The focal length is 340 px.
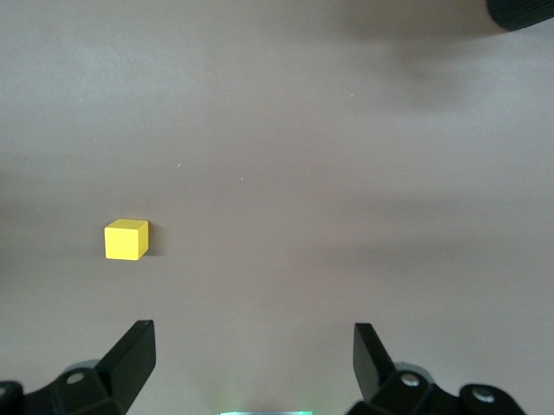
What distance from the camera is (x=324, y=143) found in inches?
20.65

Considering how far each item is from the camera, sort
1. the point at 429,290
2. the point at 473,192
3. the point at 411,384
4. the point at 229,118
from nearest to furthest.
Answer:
the point at 411,384 → the point at 229,118 → the point at 473,192 → the point at 429,290

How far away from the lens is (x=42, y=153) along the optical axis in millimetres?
520

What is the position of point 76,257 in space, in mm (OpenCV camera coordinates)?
(-333, 84, 563)

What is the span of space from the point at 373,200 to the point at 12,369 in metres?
0.704

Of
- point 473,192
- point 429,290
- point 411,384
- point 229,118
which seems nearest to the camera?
point 411,384

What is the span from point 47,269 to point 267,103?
0.455 metres

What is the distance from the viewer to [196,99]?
0.505 m

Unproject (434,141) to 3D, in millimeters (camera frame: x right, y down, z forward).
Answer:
(247, -104, 527)

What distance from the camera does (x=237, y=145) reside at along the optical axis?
523 mm

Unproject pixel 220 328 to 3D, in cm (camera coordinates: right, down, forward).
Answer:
(-10.0, 21.5, 60.0)

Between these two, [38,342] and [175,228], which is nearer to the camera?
[175,228]

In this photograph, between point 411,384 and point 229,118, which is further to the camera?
point 229,118

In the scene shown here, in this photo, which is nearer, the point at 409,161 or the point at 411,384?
the point at 411,384

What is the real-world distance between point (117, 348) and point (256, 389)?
58.5cm

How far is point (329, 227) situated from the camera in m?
0.558

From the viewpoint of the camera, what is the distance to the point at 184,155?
0.525 m

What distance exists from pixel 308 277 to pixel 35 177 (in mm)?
466

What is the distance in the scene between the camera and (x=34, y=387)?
2.034 feet

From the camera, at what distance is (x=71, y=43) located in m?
0.483

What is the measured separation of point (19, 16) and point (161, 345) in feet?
1.812

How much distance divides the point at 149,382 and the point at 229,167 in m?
0.429

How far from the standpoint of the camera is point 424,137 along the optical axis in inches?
20.68
